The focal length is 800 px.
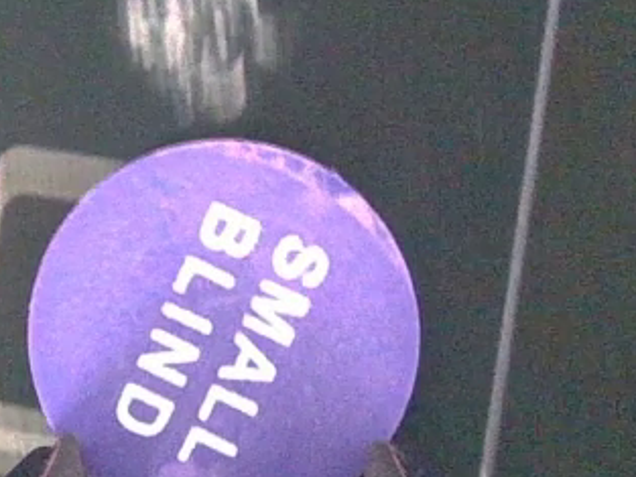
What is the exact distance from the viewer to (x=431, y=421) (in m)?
0.102

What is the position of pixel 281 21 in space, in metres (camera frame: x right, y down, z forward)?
(-0.005, -0.027, 0.099)

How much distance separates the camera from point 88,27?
0.096 metres

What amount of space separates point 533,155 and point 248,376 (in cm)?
4.5

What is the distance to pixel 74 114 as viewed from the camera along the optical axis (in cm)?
9.6

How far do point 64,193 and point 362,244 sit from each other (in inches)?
1.46

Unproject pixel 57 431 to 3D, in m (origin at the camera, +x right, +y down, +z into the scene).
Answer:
(-0.030, 0.022, 0.089)

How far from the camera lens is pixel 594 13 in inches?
4.06

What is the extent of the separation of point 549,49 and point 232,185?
0.145 feet

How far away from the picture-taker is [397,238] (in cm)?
10.1

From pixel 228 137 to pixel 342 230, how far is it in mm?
19

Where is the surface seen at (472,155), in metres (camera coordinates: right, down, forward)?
(0.019, -0.010, 0.102)

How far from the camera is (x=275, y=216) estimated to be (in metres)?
0.090

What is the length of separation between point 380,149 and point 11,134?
0.152 ft

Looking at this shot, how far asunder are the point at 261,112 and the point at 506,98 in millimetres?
31

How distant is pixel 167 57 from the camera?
0.097 m

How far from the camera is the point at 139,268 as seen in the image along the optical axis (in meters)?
0.088

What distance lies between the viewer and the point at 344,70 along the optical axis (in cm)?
10.0
